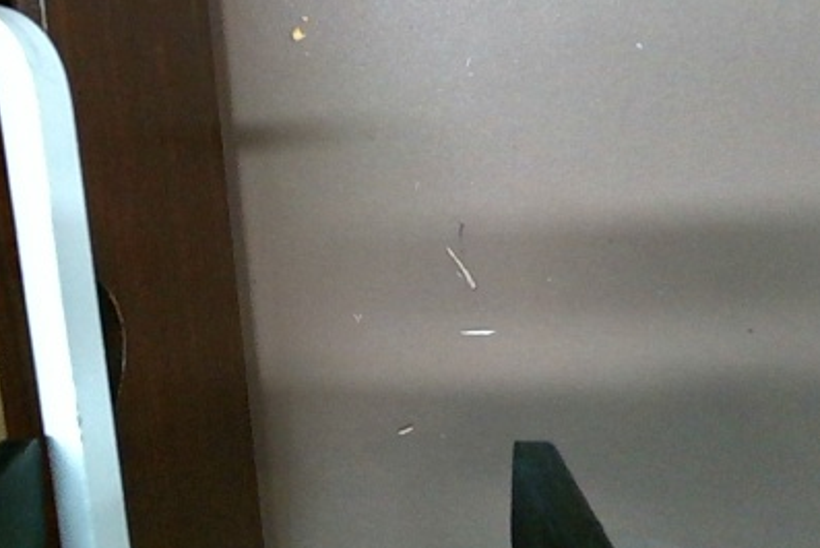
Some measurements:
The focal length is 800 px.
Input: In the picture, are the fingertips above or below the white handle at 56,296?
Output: Below
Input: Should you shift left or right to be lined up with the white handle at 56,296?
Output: Left
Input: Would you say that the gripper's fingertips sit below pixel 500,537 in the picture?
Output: No
